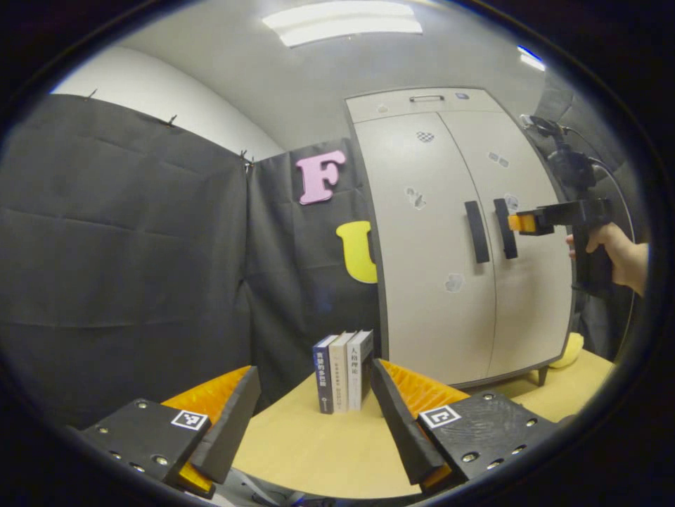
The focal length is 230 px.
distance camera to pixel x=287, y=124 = 226.6 cm
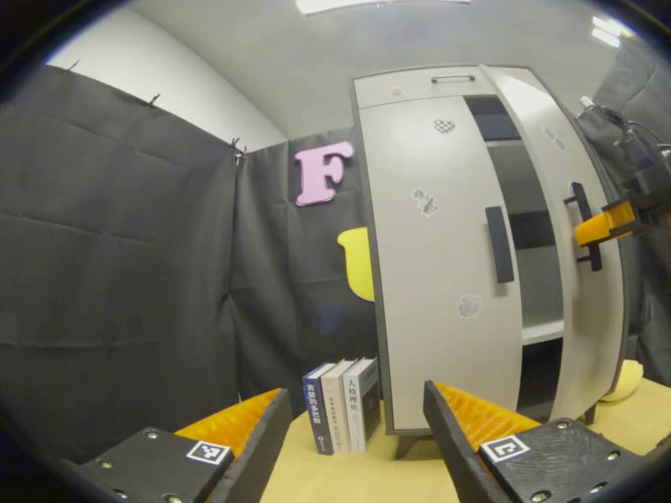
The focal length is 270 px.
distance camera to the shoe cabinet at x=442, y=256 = 45.6 cm
